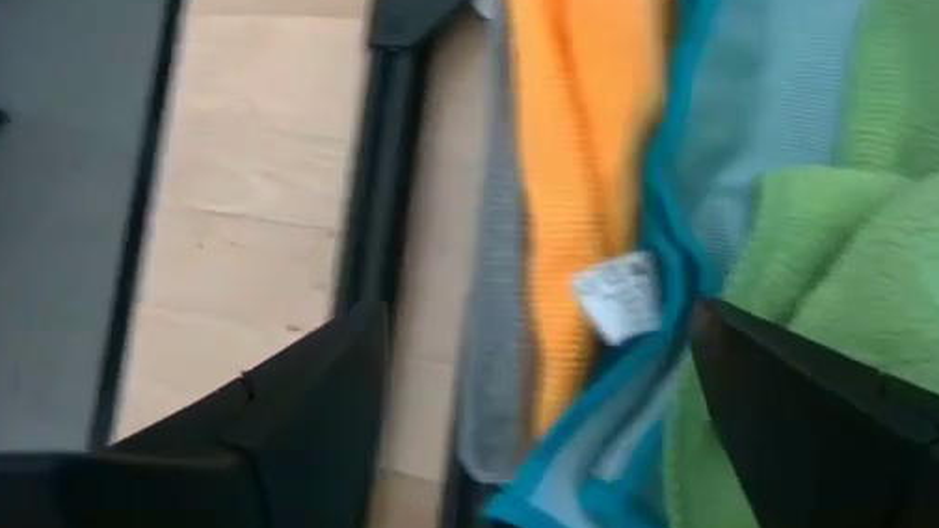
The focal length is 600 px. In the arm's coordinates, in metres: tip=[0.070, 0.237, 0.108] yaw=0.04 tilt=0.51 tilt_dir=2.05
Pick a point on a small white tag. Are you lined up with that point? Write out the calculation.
Small white tag: at (620, 294)
Going straight down, the gripper lands at: (566, 321)
Error right in the picture ≈ 0.013 m
Error up in the picture ≈ 0.005 m
Picture right, in the arm's axes = (cos(yaw), sin(yaw)) = (cos(0.04), sin(0.04)) = (0.999, 0.040)
Picture up, in the arm's axes = (-sin(yaw), cos(yaw)) = (-0.040, 0.999)
Move = error right · picture right + error up · picture up = 0.013 · (0.999, 0.040) + 0.005 · (-0.040, 0.999) = (0.013, 0.006) m
New position = tip + move = (0.070, 0.237) + (0.013, 0.006) = (0.083, 0.243) m
Distance to move = √(0.013² + 0.006²) = 0.014 m
Lined up (within 0.02 m)? 0.014 < 0.02, so yes
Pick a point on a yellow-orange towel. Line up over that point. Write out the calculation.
Yellow-orange towel: at (568, 127)
Going straight down, the gripper lands at: (566, 321)
Error right in the picture ≈ 0.002 m
Error up in the picture ≈ 0.047 m
Picture right, in the arm's axes = (cos(yaw), sin(yaw)) = (cos(0.04), sin(0.04)) = (0.999, 0.040)
Picture up, in the arm's axes = (-sin(yaw), cos(yaw)) = (-0.040, 0.999)
Move = error right · picture right + error up · picture up = 0.002 · (0.999, 0.040) + 0.047 · (-0.040, 0.999) = (0.000, 0.047) m
New position = tip + move = (0.070, 0.237) + (0.000, 0.047) = (0.070, 0.284) m
Distance to move = √(0.000² + 0.047²) = 0.047 m
Lined up before the move (within 0.02 m)? 0.047 ≥ 0.02, so no
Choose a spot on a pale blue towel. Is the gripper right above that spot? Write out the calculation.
Pale blue towel: at (772, 52)
Going straight down, the gripper lands at: (566, 321)
Error right in the picture ≈ 0.056 m
Error up in the picture ≈ 0.073 m
Picture right, in the arm's axes = (cos(yaw), sin(yaw)) = (cos(0.04), sin(0.04)) = (0.999, 0.040)
Picture up, in the arm's axes = (-sin(yaw), cos(yaw)) = (-0.040, 0.999)
Move = error right · picture right + error up · picture up = 0.056 · (0.999, 0.040) + 0.073 · (-0.040, 0.999) = (0.053, 0.075) m
New position = tip + move = (0.070, 0.237) + (0.053, 0.075) = (0.123, 0.312) m
Distance to move = √(0.053² + 0.075²) = 0.092 m
Lined up (within 0.02 m)? 0.092 ≥ 0.02, so no
